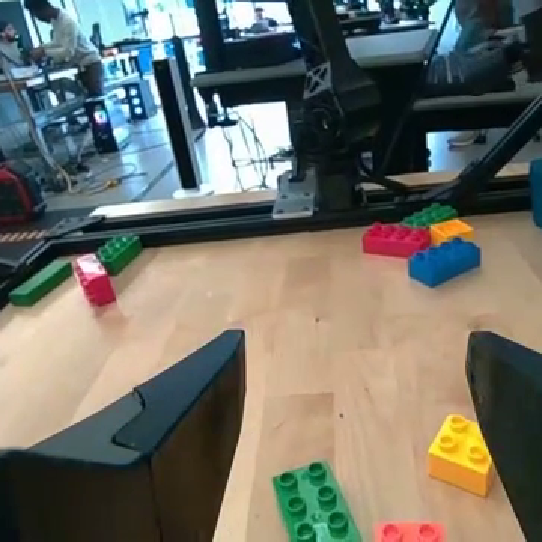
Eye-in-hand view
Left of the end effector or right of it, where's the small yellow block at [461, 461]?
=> right
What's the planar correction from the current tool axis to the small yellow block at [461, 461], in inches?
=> right by 2.7 inches; down by 4.9 inches
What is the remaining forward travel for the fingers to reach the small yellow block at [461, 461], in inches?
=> 4.4 inches
